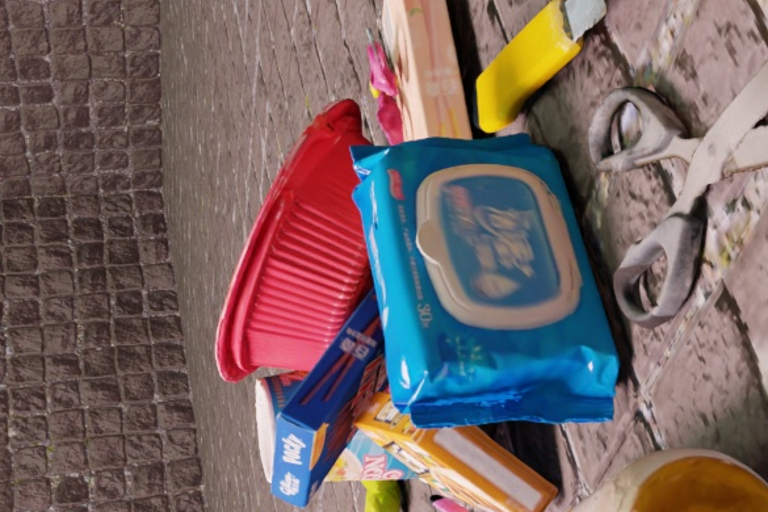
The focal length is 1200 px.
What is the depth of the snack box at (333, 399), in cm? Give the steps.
Endpoints: (381, 326), (271, 493)
Real size ≈ 12.0 cm
Size in pixels = √((381 − 271)² + (493 − 326)²) = 200 px
Distance from the camera = focal length × real size ÷ size in pixels = 1200 × 12.0 ÷ 200 = 72.0 cm
